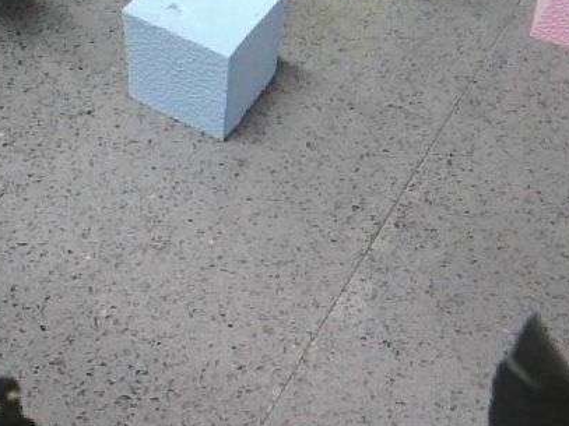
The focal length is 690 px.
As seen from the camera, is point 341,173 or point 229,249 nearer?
point 229,249

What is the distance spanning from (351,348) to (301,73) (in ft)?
0.569

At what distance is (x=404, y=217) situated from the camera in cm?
35.3

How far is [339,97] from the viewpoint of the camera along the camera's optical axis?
39.7cm

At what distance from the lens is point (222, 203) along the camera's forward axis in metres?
0.343

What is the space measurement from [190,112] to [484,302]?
0.572 feet

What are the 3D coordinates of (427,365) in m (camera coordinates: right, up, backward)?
(0.063, -0.067, -0.306)

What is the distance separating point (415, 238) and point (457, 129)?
83 millimetres

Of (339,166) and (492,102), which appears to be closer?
(339,166)

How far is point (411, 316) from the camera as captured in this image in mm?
320

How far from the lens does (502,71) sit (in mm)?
427

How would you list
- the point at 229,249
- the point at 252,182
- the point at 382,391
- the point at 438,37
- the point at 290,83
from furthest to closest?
the point at 438,37 > the point at 290,83 > the point at 252,182 > the point at 229,249 > the point at 382,391

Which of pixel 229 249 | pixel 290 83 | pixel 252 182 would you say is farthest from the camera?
pixel 290 83

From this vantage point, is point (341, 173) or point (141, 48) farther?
point (341, 173)

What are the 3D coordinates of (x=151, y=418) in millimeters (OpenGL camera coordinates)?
(-54, -83, -275)

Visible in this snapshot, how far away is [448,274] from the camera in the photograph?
0.336 metres

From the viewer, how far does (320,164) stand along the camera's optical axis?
366mm

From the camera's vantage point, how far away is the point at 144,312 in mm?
302

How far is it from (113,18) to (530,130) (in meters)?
0.251

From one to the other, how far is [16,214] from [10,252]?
2.1cm

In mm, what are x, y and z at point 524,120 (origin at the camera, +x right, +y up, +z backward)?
(137, 52, -405)

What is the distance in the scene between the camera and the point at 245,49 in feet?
1.094

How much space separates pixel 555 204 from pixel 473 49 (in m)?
0.119
